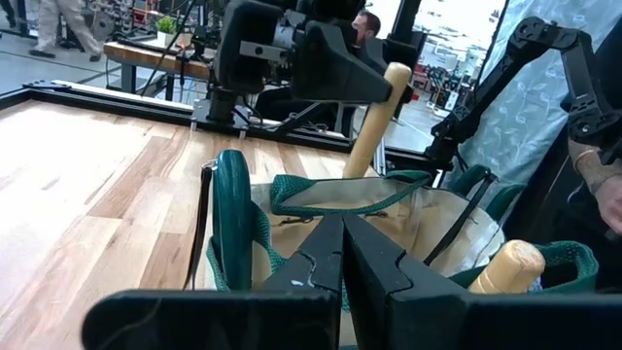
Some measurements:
* **Distance (the wooden handle at (x=510, y=267), pixel (x=61, y=119)) (cm):** 76.4
* **Distance (pixel (x=255, y=333), pixel (x=27, y=32)) (cm):** 621.1
* **Distance (pixel (x=340, y=228), pixel (x=53, y=330)) (cm):** 28.5
* **Distance (pixel (x=170, y=277), pixel (x=431, y=146)) (cm):** 86.5
* **pixel (x=255, y=333) depth estimate (cm):** 3.6
* **the wooden handle at (x=510, y=267) z-depth (cm):** 12.8
